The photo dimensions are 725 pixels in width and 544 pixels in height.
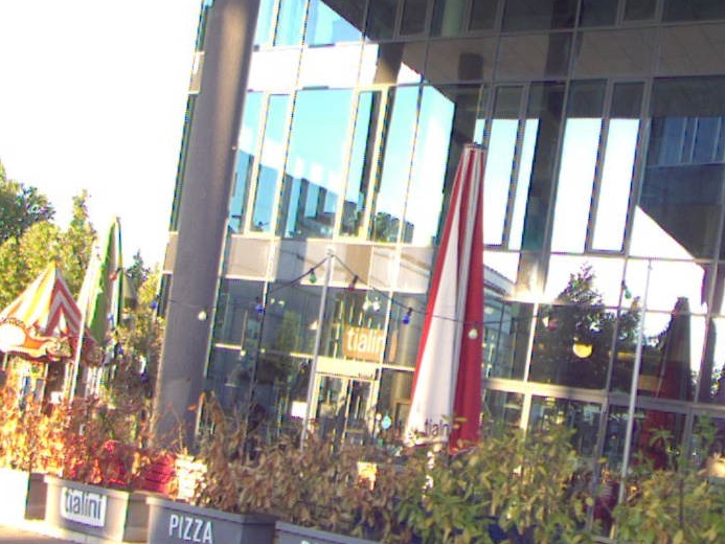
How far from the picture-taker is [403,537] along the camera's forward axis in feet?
24.2

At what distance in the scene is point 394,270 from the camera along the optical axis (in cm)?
1783

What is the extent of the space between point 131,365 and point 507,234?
21.1 feet

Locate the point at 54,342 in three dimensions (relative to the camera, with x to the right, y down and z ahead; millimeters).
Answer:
(-3672, 836, 12497)

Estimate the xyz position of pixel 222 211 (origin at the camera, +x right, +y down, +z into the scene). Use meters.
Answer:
(-1.74, -0.69, 13.19)

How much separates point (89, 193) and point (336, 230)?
55.2ft

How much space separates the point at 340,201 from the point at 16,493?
10350mm

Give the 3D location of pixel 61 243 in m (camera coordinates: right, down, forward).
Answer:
(-9.21, -0.77, 32.44)

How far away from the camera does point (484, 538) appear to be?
7001 mm

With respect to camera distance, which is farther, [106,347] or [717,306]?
[717,306]

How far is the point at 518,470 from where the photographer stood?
7.06m

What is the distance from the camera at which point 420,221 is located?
17959mm

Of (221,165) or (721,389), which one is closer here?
(221,165)

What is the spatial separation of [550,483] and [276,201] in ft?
43.0

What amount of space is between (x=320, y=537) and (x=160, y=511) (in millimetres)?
1634

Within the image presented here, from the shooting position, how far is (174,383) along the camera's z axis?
1284 cm

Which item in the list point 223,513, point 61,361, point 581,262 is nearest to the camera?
point 223,513

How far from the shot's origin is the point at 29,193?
8139 cm

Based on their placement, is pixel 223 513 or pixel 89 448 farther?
pixel 89 448

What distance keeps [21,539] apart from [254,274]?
11267 millimetres

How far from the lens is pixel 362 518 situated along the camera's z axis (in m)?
7.89

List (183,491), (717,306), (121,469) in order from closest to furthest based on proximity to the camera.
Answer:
(183,491), (121,469), (717,306)

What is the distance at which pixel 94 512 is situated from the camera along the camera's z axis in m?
8.73
